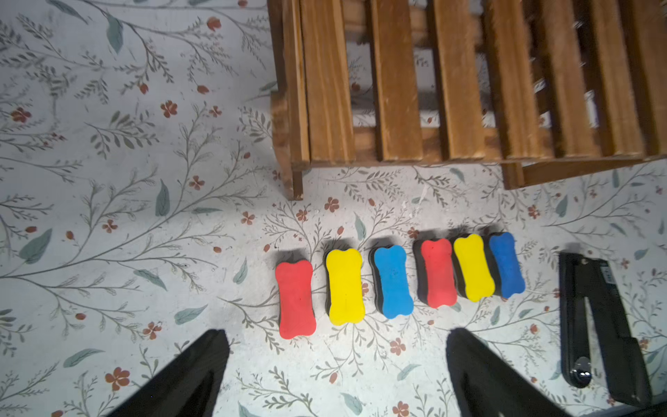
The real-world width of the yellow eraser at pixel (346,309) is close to 3.3 centimeters.
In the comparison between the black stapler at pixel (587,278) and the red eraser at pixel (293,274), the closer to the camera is the red eraser.
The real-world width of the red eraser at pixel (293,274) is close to 3.1 centimeters.
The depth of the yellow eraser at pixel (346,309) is 23.8 centimeters.
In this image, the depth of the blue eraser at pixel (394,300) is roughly 24.8 centimeters.
